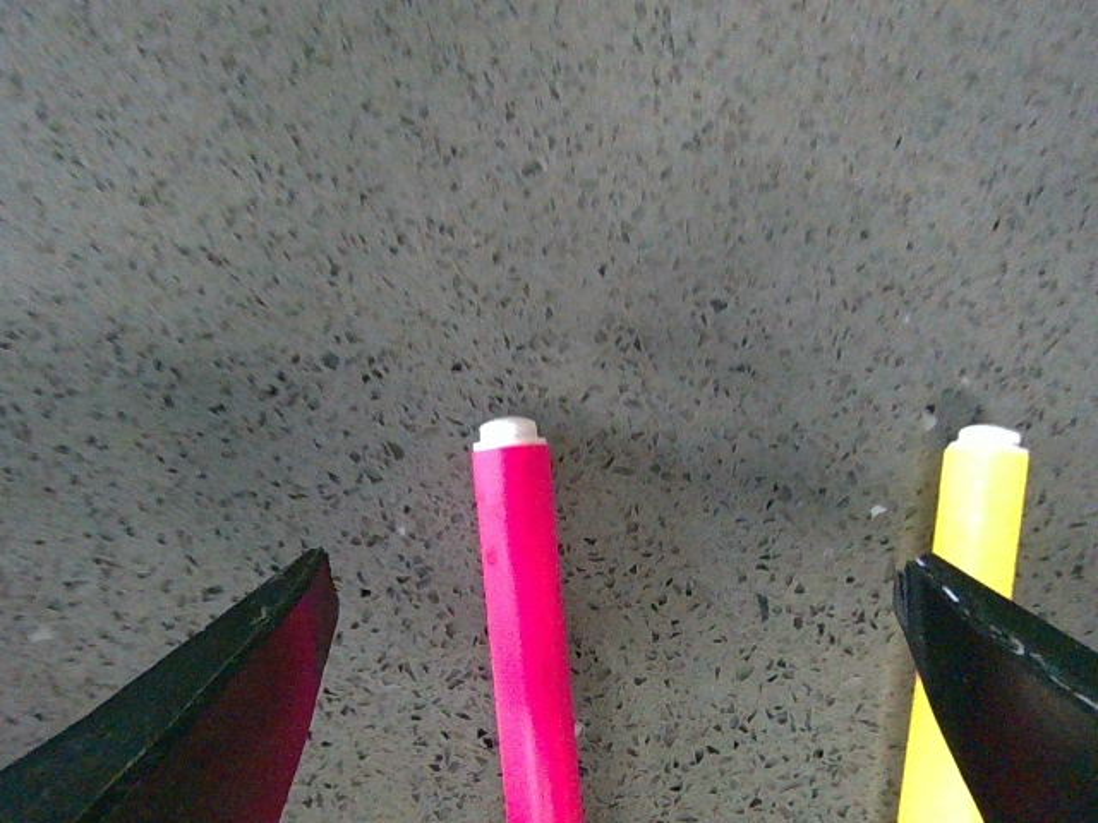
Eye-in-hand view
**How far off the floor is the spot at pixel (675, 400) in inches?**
0.0 inches

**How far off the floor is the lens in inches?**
5.4 inches

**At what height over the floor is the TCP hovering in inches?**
1.4 inches

